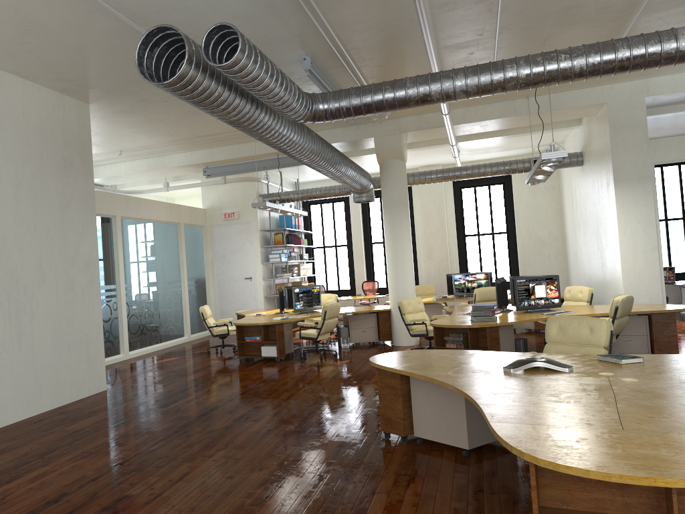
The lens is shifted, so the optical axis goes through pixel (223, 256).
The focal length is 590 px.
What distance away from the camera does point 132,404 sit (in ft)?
26.0

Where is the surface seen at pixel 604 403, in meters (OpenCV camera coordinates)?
(2.27, 0.88, 3.54)

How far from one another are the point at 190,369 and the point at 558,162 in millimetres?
6601

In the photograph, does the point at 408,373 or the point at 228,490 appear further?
the point at 408,373

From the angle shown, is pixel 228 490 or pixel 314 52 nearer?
pixel 228 490

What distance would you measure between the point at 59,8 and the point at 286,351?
7.33 m

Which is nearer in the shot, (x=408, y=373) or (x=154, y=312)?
(x=408, y=373)

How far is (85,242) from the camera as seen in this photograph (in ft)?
29.2

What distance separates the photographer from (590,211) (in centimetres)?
1234

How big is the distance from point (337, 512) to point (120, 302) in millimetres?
8948

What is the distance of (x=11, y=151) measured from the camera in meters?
7.61

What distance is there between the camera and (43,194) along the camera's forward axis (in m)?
8.13

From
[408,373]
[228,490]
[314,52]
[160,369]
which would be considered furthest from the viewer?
[160,369]

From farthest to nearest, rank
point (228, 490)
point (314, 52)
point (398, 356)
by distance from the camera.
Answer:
point (314, 52) → point (398, 356) → point (228, 490)

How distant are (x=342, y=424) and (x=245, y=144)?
7765mm

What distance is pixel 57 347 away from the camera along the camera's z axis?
816 cm

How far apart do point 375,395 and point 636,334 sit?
4337 millimetres

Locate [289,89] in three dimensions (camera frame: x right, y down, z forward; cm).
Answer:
(68, -172, 610)

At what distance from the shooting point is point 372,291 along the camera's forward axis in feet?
58.2

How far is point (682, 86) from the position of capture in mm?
9708

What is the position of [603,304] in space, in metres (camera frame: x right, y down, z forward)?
(7.50, 0.93, 11.72)

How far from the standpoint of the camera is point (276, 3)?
6.18 meters

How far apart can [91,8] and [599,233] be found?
413 inches
